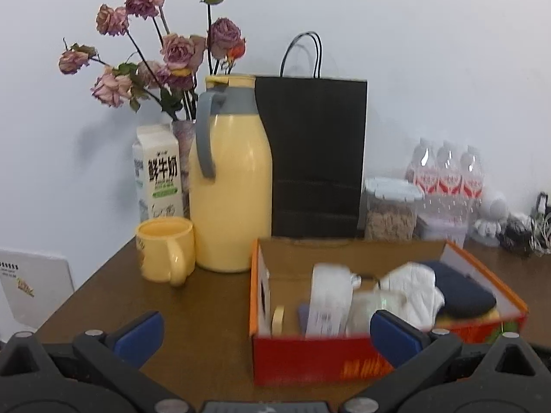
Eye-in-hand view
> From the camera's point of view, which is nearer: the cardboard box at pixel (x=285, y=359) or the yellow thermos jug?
cardboard box
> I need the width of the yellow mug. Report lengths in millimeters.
90
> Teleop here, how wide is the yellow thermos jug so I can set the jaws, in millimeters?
131
